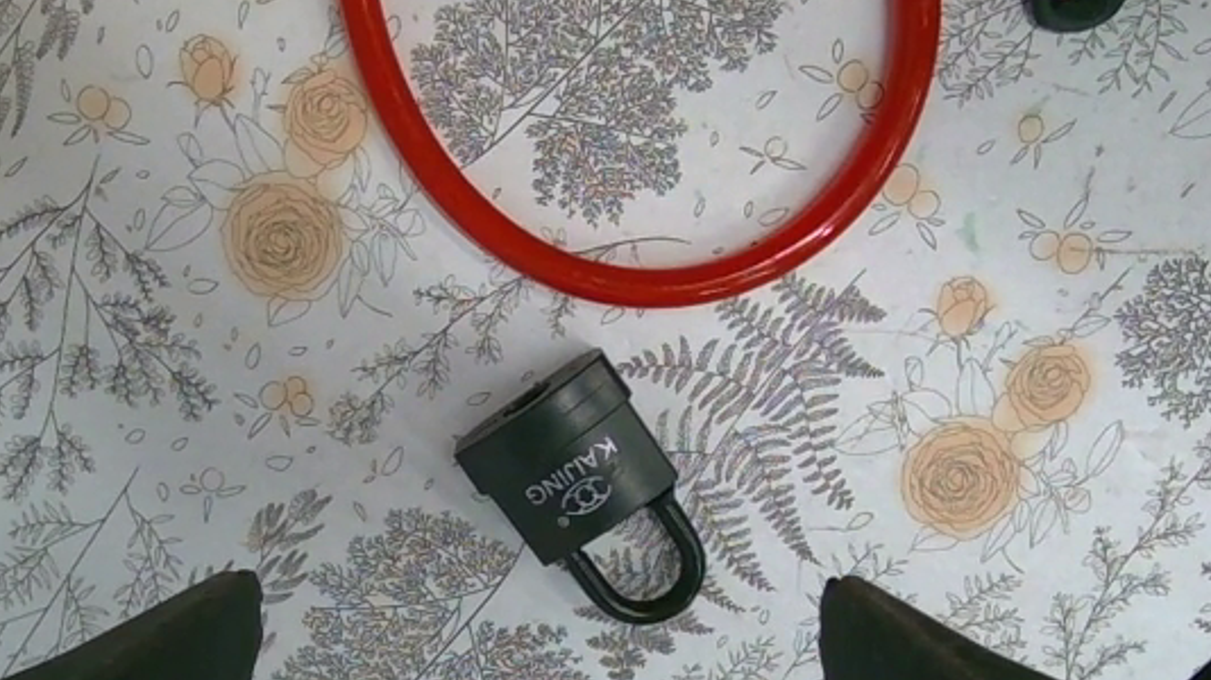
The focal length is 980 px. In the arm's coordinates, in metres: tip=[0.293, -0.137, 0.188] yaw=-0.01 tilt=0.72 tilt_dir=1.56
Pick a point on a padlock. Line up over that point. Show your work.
Padlock: at (565, 461)
Spot straight below the gripper: (548, 451)
Offset right in the picture ≈ 0.005 m
Offset up in the picture ≈ -0.004 m
Picture right, in the arm's axes = (cos(yaw), sin(yaw)) = (cos(-0.01), sin(-0.01)) = (1.000, -0.010)
Picture up, in the arm's axes = (-sin(yaw), cos(yaw)) = (0.010, 1.000)
Move = offset right · picture right + offset up · picture up = 0.005 · (1.000, -0.010) + (-0.004) · (0.010, 1.000) = (0.005, -0.004) m
New position = tip + move = (0.293, -0.137) + (0.005, -0.004) = (0.298, -0.141) m
Distance to move = √(0.005² + (-0.004)²) = 0.006 m
Lined up to begin with (within 0.02 m)? 0.006 < 0.02, so yes
